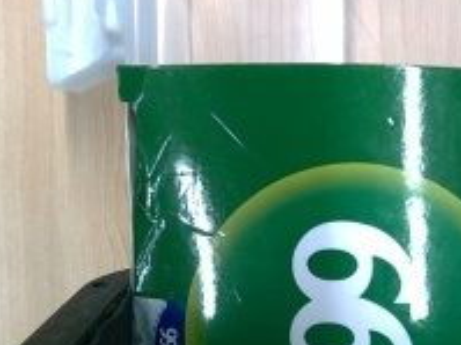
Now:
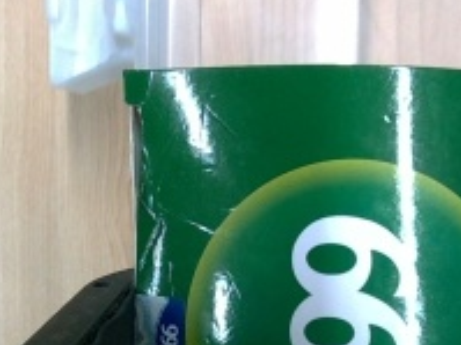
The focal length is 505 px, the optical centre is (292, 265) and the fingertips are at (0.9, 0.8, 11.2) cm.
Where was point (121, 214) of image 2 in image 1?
[120, 211]
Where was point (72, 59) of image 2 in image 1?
[68, 59]
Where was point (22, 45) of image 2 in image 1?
[20, 51]
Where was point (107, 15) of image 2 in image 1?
[99, 13]
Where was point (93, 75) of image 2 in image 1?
[88, 73]
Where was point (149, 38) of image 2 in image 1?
[139, 36]
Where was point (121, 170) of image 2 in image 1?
[118, 167]
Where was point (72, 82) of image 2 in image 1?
[69, 81]
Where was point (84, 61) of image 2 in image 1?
[79, 61]
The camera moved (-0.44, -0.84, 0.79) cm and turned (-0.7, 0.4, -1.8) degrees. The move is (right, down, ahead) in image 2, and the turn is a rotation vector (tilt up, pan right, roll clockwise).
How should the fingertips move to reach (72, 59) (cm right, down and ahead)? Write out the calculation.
Same point in image 1: (68, 59)
Lens distortion: small
With the camera's turn undone = (68, 59) rotated by (0.7, -0.4, 1.8) degrees = (69, 44)
Shift in y = 44 - 59 = -15 px
Pixels from centre = 44 - 265 = -221 px
Depth = (focal length * move down - pixels from centre * move ahead) / shift = (505 * (-0.84) - (-221) * 0.79) / (-15) = (-424.2 - (-174.59)) / (-15) = -249.61 / (-15) = 16.6 cm
Right of the camera = (x - centre x) * depth / focal length = (72 - 292) * 16.6 / 505 = -7.2 cm
Down from the camera = (y - centre y) * depth / focal length = (59 - 265) * 16.6 / 505 = -6.8 cm
From the fingertips = (right, down, depth) - fingertips = (-7.2, -6.8, 16.6) - (0.9, 0.8, 11.2) = (-8.1, -7.6, 5.4) cm
Would the fingertips close on that exact spot? no
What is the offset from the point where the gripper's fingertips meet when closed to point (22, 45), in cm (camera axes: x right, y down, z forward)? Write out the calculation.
Same point in image 1: (20, 51)
Lens distortion: small
With the camera's turn undone = (20, 51) rotated by (0.7, -0.4, 1.8) degrees = (21, 34)
Shift in y = 34 - 45 = -11 px
Pixels from centre = 34 - 265 = -231 px
Depth = (focal length * move down - pixels from centre * move ahead) / shift = (505 * (-0.84) - (-231) * 0.79) / (-11) = (-424.2 - (-182.49)) / (-11) = -241.71 / (-11) = 22.0 cm
Right of the camera: about -11.9 cm
Down from the camera: about -9.7 cm
From the fingertips = (right, down, depth) - fingertips = (-11.9, -9.7, 22.0) - (0.9, 0.8, 11.2) = (-12.8, -10.5, 10.8) cm
Would the fingertips close on that exact spot? no
